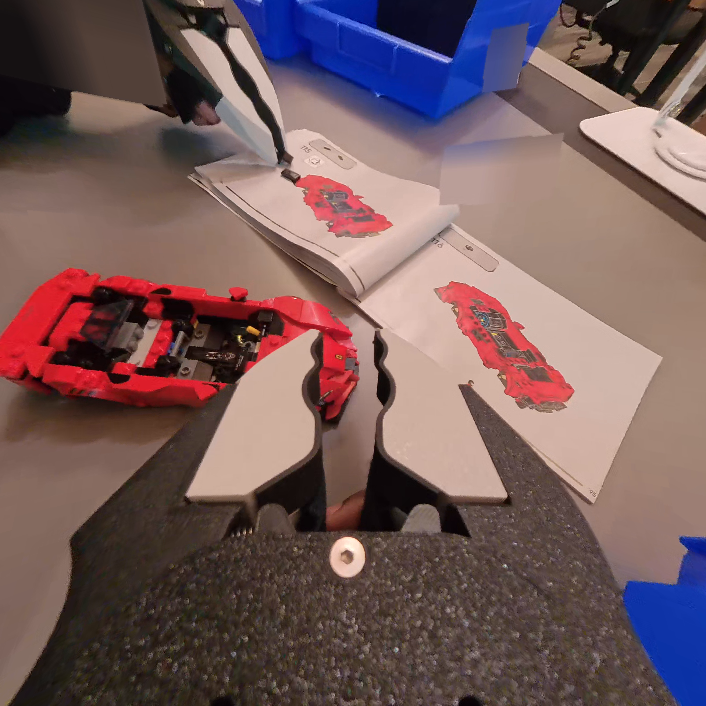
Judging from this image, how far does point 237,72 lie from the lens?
0.241 metres

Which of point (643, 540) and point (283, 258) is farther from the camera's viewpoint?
point (283, 258)

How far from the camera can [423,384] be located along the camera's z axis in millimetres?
95

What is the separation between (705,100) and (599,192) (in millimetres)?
1710

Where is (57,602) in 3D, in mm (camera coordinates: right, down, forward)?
(-122, 103, 123)

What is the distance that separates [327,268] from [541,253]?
18.6 cm

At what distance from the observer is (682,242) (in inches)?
10.91

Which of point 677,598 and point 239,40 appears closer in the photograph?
point 677,598

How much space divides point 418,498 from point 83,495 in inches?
6.48

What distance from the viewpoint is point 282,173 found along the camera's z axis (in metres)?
0.263

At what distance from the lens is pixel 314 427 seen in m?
0.079

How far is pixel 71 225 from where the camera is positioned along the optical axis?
220 millimetres

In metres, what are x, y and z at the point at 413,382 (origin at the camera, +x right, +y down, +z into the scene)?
(0.020, 0.010, 0.095)

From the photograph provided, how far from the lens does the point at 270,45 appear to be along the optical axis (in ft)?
1.153

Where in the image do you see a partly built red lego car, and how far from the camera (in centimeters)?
(126,336), 15.9 centimeters

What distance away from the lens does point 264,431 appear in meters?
0.077

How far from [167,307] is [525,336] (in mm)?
233

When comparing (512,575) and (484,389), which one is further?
(484,389)

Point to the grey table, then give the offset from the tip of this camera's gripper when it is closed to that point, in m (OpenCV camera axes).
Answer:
(114,210), offset (-0.184, -0.103, 0.087)
